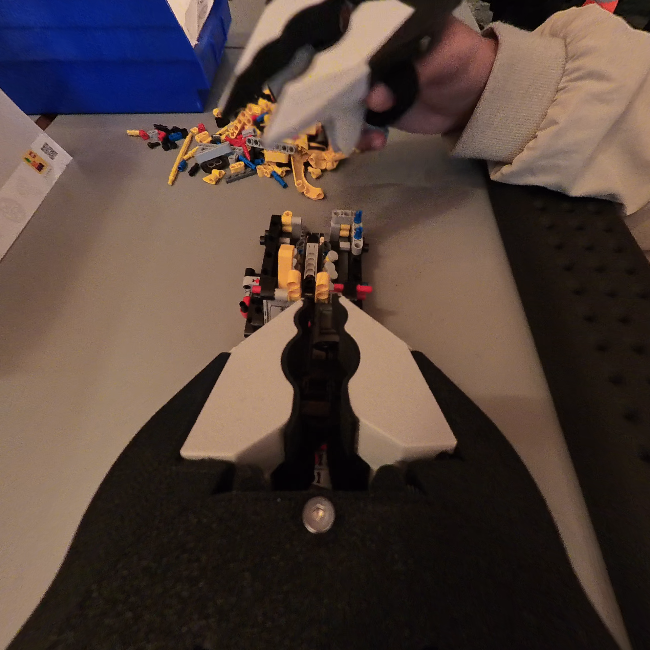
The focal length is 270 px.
### Under 390 mm from the camera, pixel (468,330)?
Yes

### For pixel (277,68) and pixel (67,359), which is farther from the camera?
pixel (67,359)

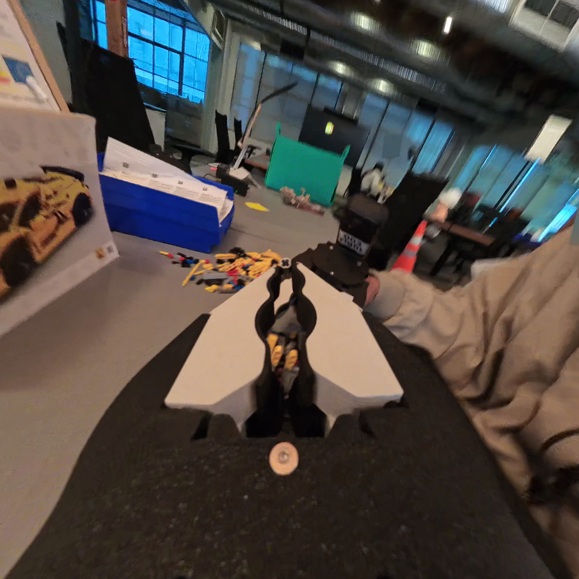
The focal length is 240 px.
### Under 100 mm from the camera, pixel (299,476)?
Yes

### For pixel (469,72) and pixel (72,439), which is farther from the camera?
pixel (469,72)

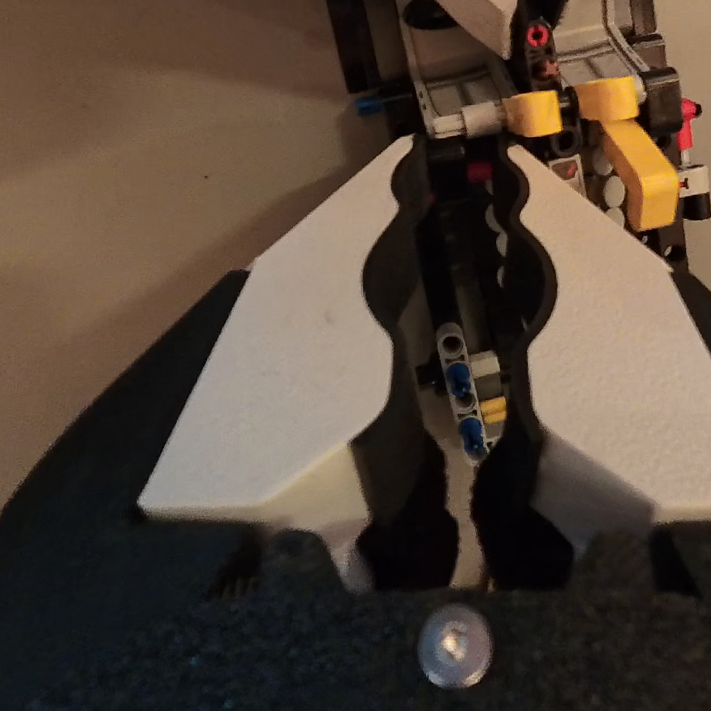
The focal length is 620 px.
### Under 50 mm from the camera, pixel (458,11)?
No

### For pixel (133,518) and pixel (646,0), which is farther from the camera?
pixel (646,0)

